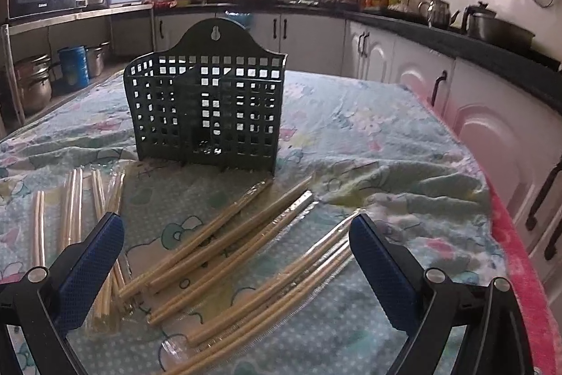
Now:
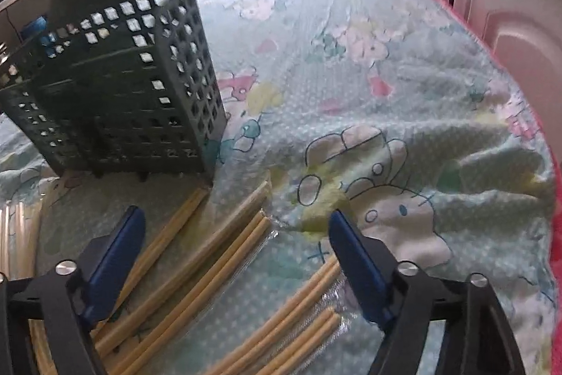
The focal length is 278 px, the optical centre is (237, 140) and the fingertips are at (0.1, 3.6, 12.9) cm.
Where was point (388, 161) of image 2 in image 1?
[380, 174]
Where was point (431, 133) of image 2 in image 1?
[404, 164]
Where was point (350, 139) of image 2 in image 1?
[357, 163]
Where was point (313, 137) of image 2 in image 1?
[336, 160]
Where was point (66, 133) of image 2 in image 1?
[179, 124]
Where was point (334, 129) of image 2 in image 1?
[348, 158]
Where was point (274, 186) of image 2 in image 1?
[314, 182]
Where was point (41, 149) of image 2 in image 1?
[141, 134]
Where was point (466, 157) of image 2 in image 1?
[427, 178]
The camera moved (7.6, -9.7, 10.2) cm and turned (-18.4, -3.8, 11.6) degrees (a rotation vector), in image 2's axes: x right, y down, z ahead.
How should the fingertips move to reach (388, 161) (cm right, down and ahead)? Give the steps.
Match in image 1: (380, 174)
Lens distortion: significant, but it mostly cancels in the depth
Corrected for the turn = (380, 174) rotated by (18.4, 3.8, -11.6) degrees = (404, 50)
Parallax in y = 50 - 161 = -111 px
Pixels from centre = 50 - 140 = -90 px
Depth = (focal length * move down - pixels from centre * move ahead) / parallax = (278 * (-9.7) - (-90) * 10.2) / (-111) = (-2696.6 - (-918)) / (-111) = -1778.6 / (-111) = 16.0 cm
Right of the camera ≈ 9.8 cm
Down from the camera ≈ 1.4 cm
Offset = (right, down, depth) - fingertips = (9.8, 1.4, 16.0) - (0.1, 3.6, 12.9) = (9.7, -2.2, 3.1) cm
Would the fingertips close on that exact spot? no
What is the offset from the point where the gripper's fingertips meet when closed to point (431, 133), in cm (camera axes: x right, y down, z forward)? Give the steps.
Match in image 1: (404, 164)
Lens distortion: significant, but it mostly cancels in the depth
Corrected for the turn = (404, 164) rotated by (18.4, 3.8, -11.6) degrees = (431, 33)
Parallax in y = 33 - 133 = -100 px
Pixels from centre = 33 - 140 = -107 px
Depth = (focal length * move down - pixels from centre * move ahead) / parallax = (278 * (-9.7) - (-107) * 10.2) / (-100) = (-2696.6 - (-1091.4)) / (-100) = -1605.2 / (-100) = 16.1 cm
Right of the camera ≈ 13.7 cm
Down from the camera ≈ -0.5 cm
Offset = (right, down, depth) - fingertips = (13.7, -0.5, 16.1) - (0.1, 3.6, 12.9) = (13.6, -4.1, 3.2) cm
Would the fingertips close on that exact spot? no
